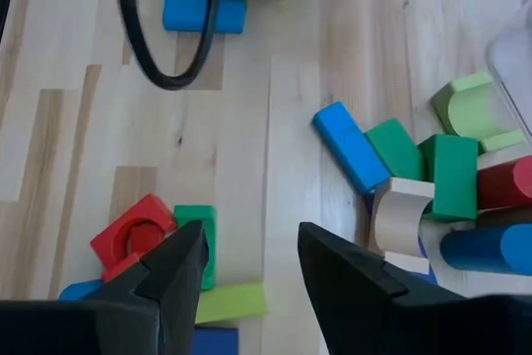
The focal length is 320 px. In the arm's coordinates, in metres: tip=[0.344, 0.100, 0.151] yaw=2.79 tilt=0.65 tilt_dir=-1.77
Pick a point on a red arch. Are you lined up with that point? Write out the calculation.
Red arch: at (135, 237)
Where the gripper would land if lowered vertically: (257, 254)
Error right in the picture ~ -0.095 m
Error up in the picture ~ 0.012 m
Picture right, in the arm's axes = (cos(yaw), sin(yaw)) = (cos(2.79), sin(2.79)) = (-0.939, 0.344)
Picture up, in the arm's axes = (-sin(yaw), cos(yaw)) = (-0.344, -0.939)
Move = error right * picture right + error up * picture up = -0.095 * (-0.939, 0.344) + 0.012 * (-0.344, -0.939) = (0.085, -0.044) m
Target = tip + move = (0.344, 0.100) + (0.085, -0.044) = (0.429, 0.056) m
Length of the move = sqrt(0.085**2 + (-0.044)**2) = 0.096 m
Lined up (within 0.02 m)? 0.096 >= 0.02, so no
